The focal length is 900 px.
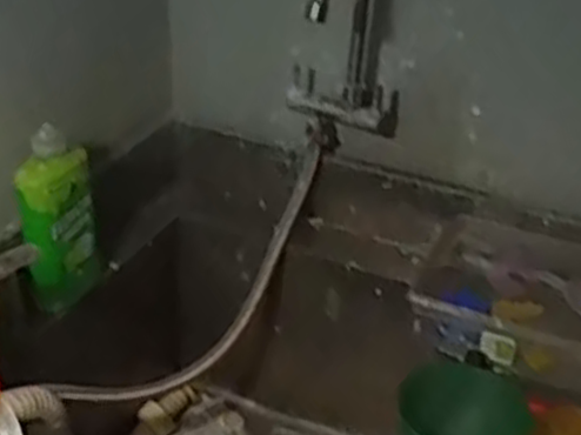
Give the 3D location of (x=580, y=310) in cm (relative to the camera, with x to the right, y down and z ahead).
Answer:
(32.1, 10.3, 100.3)

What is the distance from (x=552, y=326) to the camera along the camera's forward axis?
1029 mm

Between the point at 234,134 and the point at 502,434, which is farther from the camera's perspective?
the point at 234,134

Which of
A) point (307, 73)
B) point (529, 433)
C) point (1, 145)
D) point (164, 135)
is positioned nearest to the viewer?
point (529, 433)

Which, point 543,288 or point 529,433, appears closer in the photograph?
point 529,433

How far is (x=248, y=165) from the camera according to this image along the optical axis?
3.963 feet

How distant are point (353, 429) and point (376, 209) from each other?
0.324m

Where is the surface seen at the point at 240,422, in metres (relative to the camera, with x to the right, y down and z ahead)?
(-0.070, 0.285, 1.269)

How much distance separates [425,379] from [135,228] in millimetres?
472

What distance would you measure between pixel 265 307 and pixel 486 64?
436mm

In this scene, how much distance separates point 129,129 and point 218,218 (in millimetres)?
163

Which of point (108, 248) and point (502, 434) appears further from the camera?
point (108, 248)

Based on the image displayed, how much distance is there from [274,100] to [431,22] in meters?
0.246

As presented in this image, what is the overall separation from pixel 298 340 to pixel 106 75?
16.91 inches

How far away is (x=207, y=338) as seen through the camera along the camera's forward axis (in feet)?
4.161

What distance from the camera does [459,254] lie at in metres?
1.145

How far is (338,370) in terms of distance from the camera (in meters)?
1.217

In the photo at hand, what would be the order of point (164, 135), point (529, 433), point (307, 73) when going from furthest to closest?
point (164, 135), point (307, 73), point (529, 433)

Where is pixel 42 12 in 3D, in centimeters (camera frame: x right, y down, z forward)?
(-29.5, -24.4, 106.9)

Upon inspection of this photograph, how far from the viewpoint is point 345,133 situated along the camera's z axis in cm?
115.4

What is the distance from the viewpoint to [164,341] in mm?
1308

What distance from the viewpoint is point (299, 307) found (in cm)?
119.1

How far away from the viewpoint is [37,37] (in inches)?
41.37
